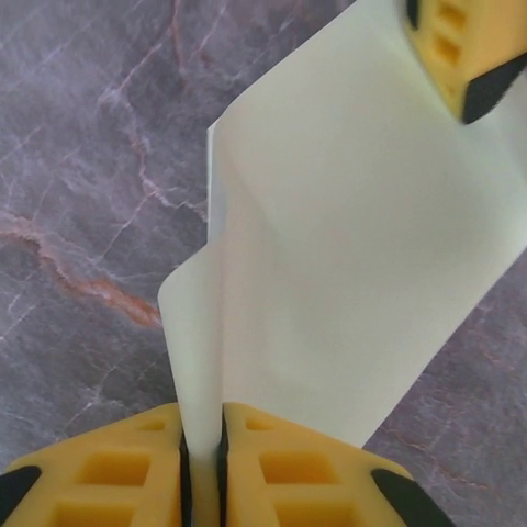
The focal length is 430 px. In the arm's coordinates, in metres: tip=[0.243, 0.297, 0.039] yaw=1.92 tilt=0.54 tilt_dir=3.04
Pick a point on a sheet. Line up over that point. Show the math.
Sheet: pixel (345, 265)
Where the gripper would land: (208, 421)
Offset right in the picture ≈ 0.049 m
Offset up in the picture ≈ 0.034 m
Picture right, in the arm's axes = (cos(yaw), sin(yaw)) = (cos(1.92), sin(1.92)) = (-0.342, 0.940)
Picture up, in the arm's axes = (-sin(yaw), cos(yaw)) = (-0.940, -0.342)
Move = offset right * picture right + offset up * picture up = 0.049 * (-0.342, 0.940) + 0.034 * (-0.940, -0.342) = (-0.049, 0.034) m
New position = tip + move = (0.243, 0.297) + (-0.049, 0.034) = (0.194, 0.331) m
Distance to move = sqrt((-0.049)^2 + 0.034^2) = 0.060 m
Lined up before moving (within 0.02 m)? 0.060 >= 0.02, so no
